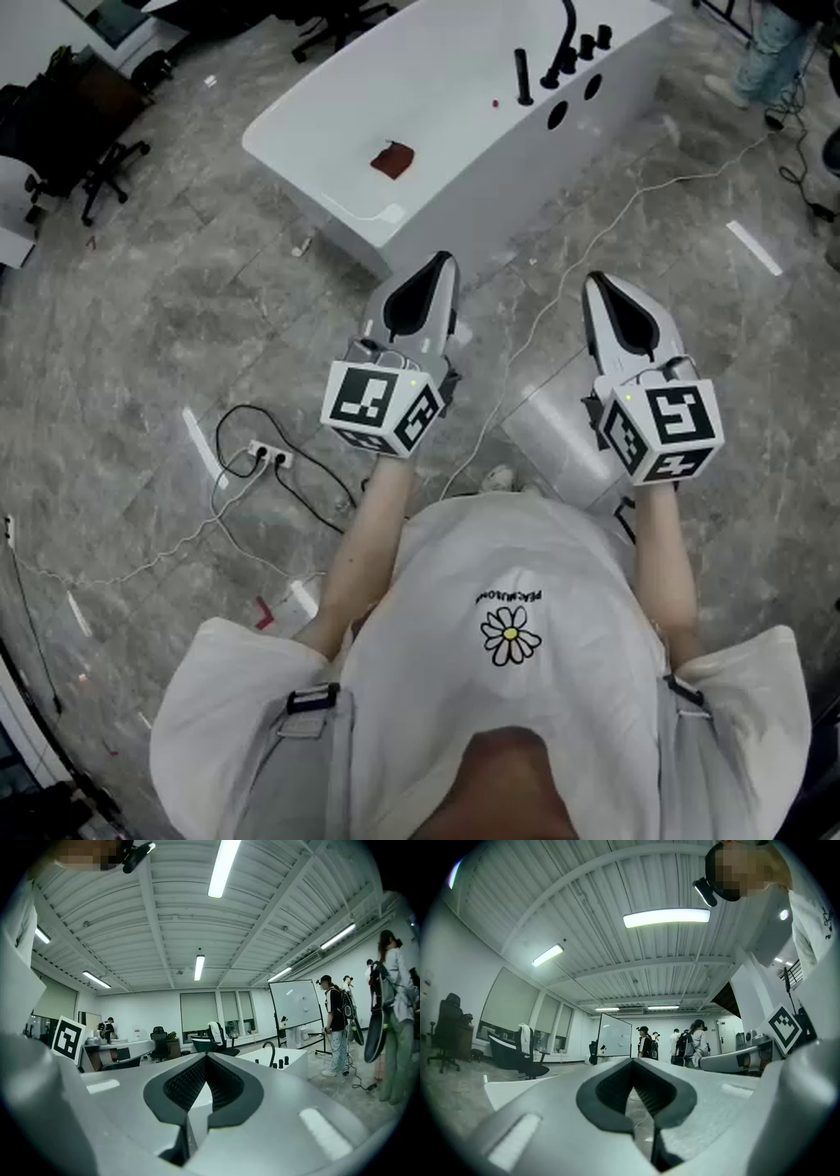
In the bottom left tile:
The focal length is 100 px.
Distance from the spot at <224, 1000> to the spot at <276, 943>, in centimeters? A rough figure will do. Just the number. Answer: 292
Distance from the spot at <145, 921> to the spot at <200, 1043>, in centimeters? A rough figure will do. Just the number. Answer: 328
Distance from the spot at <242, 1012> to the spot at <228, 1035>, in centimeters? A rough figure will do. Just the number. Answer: 126
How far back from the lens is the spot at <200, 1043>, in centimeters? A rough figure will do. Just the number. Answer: 297
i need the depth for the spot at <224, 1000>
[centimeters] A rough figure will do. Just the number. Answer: 439
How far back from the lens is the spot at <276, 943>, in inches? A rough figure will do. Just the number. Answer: 82
